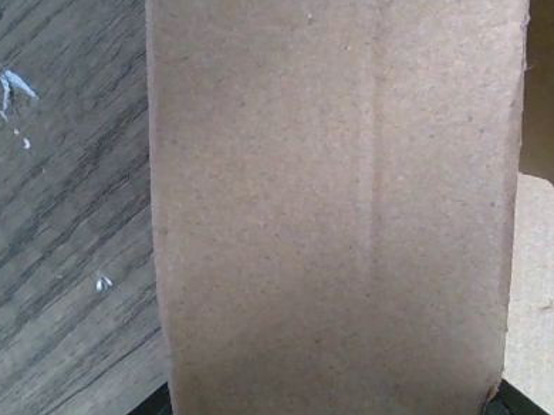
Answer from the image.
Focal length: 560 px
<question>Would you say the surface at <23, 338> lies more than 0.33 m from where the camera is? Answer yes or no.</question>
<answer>No.</answer>
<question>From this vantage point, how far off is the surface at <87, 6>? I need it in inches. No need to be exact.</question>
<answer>7</answer>
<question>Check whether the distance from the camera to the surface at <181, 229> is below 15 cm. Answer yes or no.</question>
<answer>Yes.</answer>
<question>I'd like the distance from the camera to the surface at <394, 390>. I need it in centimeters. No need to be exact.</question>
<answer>8</answer>
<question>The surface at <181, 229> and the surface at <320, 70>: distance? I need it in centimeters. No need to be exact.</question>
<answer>3</answer>
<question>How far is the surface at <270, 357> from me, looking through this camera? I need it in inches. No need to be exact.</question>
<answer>3</answer>
